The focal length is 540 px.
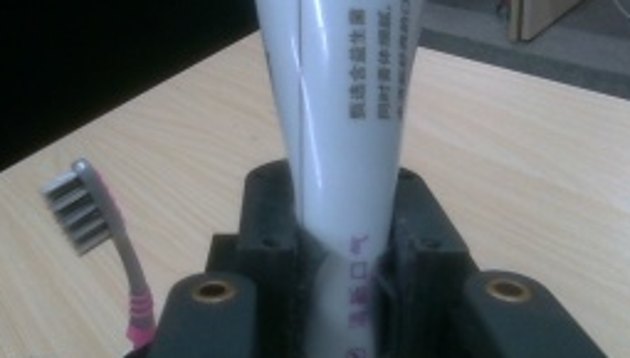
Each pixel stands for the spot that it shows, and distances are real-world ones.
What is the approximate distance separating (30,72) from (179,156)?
240 mm

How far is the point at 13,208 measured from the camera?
46.2 centimetres

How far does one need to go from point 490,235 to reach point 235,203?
0.187m

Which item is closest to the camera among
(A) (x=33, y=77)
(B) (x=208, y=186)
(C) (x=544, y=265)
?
(C) (x=544, y=265)

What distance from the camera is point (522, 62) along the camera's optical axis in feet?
5.532

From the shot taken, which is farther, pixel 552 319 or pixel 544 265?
pixel 544 265

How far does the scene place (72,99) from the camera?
62.0 cm

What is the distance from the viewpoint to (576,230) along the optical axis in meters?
0.346

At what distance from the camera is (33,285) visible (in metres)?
0.387

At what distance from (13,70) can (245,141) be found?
0.968 feet

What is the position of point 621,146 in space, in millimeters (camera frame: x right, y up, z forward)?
(218, 23, 397)

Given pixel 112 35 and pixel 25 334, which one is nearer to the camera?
pixel 25 334

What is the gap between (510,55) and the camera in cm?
173.4

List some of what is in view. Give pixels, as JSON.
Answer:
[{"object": "toothpaste tube", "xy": [349, 95]}]

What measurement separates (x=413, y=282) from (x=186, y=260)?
32.8 cm

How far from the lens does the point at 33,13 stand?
0.561m

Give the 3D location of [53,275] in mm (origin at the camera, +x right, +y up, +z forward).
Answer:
(-197, -72, 392)

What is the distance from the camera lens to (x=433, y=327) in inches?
2.98
